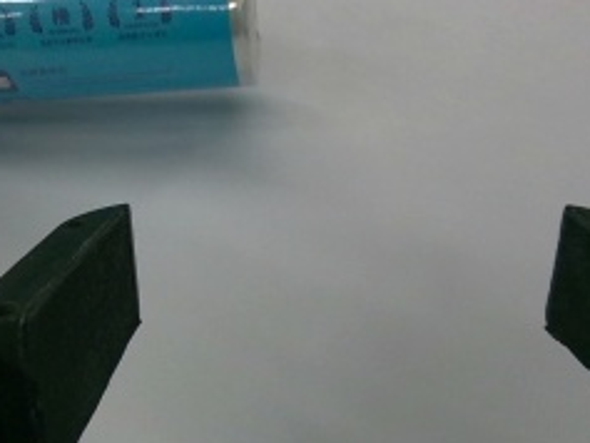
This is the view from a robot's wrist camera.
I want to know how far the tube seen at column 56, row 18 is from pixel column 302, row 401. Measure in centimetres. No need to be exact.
Approximately 15 centimetres.
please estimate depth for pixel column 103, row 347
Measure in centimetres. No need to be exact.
Pixel column 103, row 347 sits about 8 centimetres away.
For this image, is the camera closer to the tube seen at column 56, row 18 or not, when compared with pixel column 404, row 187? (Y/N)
Y
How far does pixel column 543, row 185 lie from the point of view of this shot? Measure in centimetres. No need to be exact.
Looks like 22 centimetres.
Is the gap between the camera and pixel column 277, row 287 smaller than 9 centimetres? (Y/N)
N
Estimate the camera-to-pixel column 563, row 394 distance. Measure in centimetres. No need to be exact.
Estimated at 16 centimetres.
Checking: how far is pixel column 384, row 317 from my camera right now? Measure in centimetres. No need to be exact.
About 18 centimetres from the camera.
